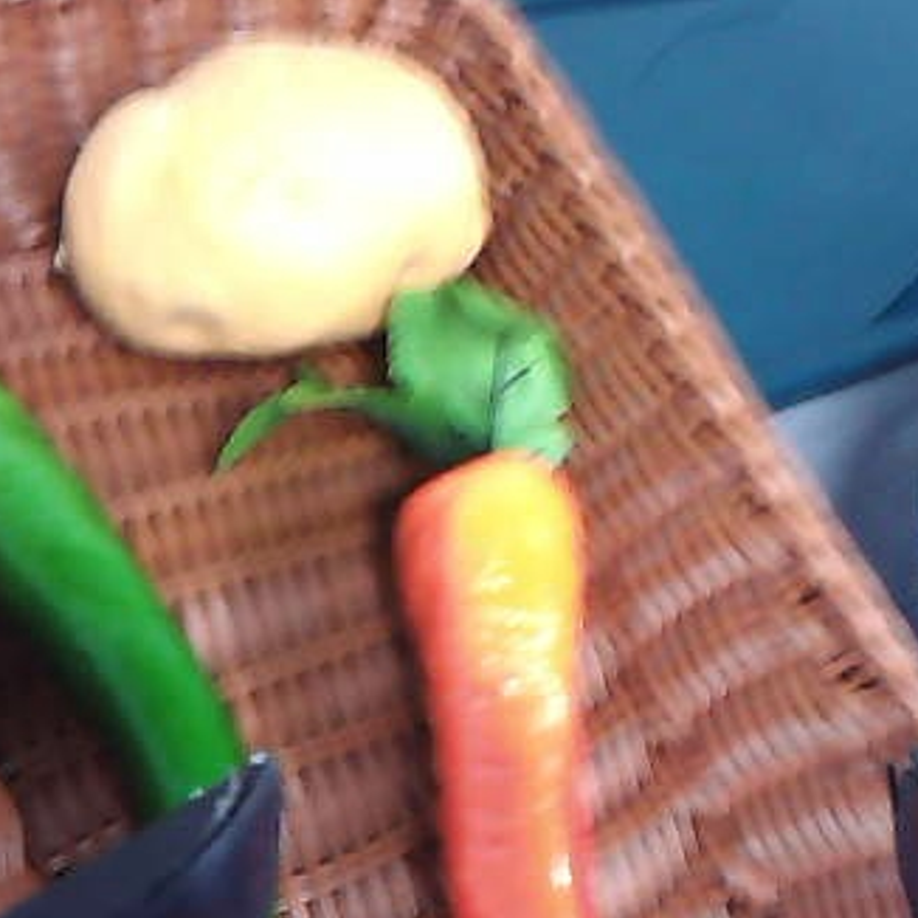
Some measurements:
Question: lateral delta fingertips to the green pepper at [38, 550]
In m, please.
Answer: Around 0.103 metres left.

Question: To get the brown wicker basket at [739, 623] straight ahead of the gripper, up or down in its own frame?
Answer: The gripper should go down.

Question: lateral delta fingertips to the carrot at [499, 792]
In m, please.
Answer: Around 0.020 metres left.

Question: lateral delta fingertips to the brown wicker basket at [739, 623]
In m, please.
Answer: Around 0.031 metres right.

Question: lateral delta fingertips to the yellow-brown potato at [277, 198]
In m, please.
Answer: Around 0.066 metres left.

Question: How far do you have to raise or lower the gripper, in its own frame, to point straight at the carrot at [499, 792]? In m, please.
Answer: The TCP, moving up or down in the gripper frame to center on the carrot at [499, 792], needs to go 0.065 metres down.

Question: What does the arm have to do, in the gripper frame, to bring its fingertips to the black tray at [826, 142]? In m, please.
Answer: You'd move 0.079 metres right, 0.045 metres up and 0.352 metres forward.

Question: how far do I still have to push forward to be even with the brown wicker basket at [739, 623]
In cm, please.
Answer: It's 15.3 centimetres.

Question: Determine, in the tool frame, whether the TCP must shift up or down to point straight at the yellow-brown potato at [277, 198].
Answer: Shift up.

